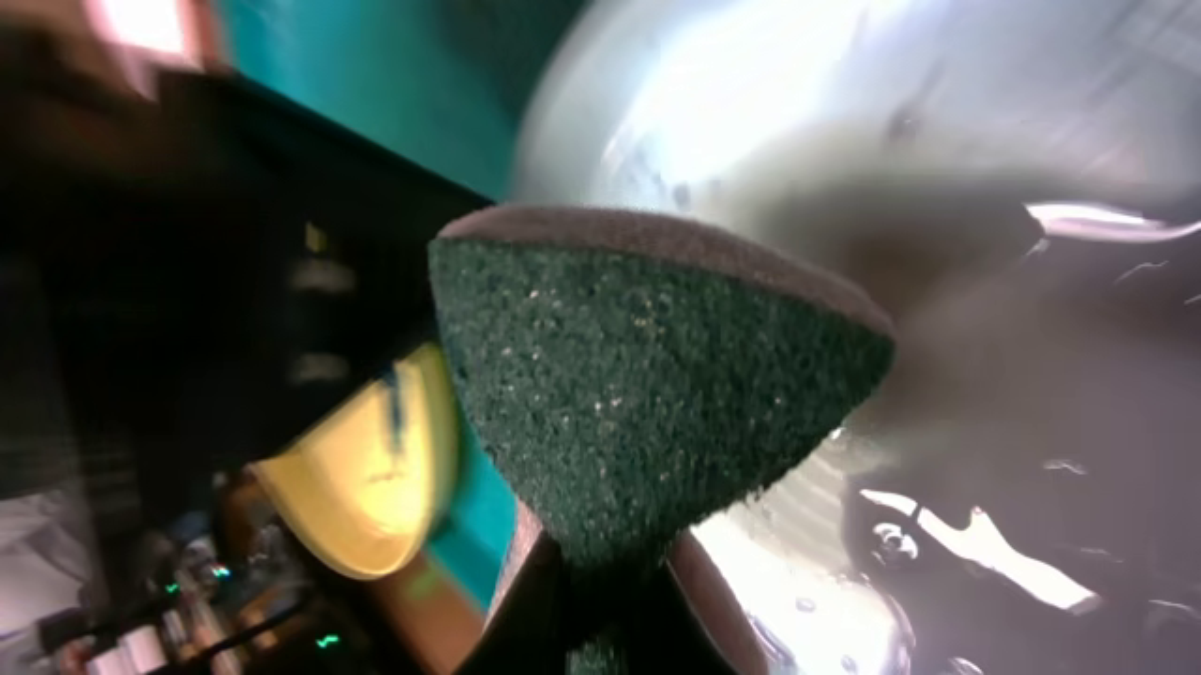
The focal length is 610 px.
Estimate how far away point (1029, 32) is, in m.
0.086
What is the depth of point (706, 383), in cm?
7.5
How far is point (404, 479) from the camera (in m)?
0.256
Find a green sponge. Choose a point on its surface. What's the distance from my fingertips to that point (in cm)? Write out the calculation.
Where the fingertips would meet: pixel (593, 558), depth ≈ 9.5 cm
Green sponge: pixel (665, 357), depth ≈ 7.4 cm
Forward = object depth - fingertip depth = 7.4 - 9.5 = -2.1 cm
Right of the fingertips ≈ 0.9 cm
Down from the fingertips ≈ -3.2 cm
Distance = sqrt(forward^2 + right^2 + down^2) = sqrt((-2.1)^2 + 0.9^2 + (-3.2)^2) = 3.9 cm
